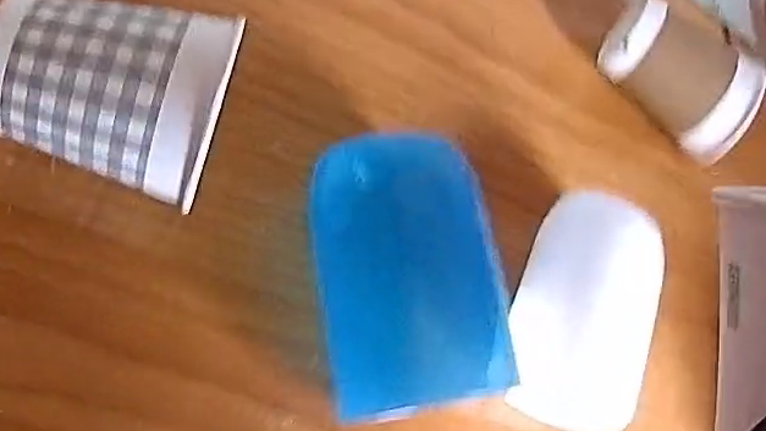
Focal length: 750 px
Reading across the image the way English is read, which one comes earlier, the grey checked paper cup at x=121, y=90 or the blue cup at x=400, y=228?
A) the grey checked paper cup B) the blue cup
A
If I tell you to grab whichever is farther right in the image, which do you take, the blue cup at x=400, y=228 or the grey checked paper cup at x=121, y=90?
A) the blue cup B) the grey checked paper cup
A
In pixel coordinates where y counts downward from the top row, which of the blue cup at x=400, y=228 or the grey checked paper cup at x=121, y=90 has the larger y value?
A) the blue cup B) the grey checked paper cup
A
